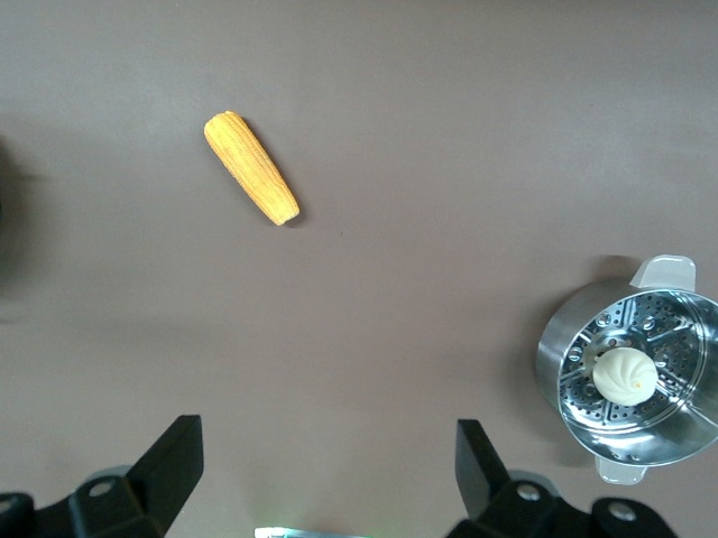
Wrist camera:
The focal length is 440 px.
Say the depth of the steel steamer bowl near (669, 324).
[A] 58.6 cm
[B] 106.7 cm
[A]
Length of the corn near (236, 145)?
[A] 7.2 cm
[B] 15.1 cm
[C] 31.8 cm
[B]
Quick one: is the corn near (236, 145) under 10 cm wide?
[A] No
[B] Yes
[B]
If you stretched a string from the steel steamer bowl near (669, 324) straight to the corn near (236, 145), how long would it be?
[A] 61.7 cm
[B] 220.4 cm
[C] 116.7 cm
[A]
How far away does the corn near (236, 145) sit from the point where this was shot?
[A] 170.9 cm
[B] 94.9 cm
[C] 52.6 cm
[D] 308.0 cm
[C]
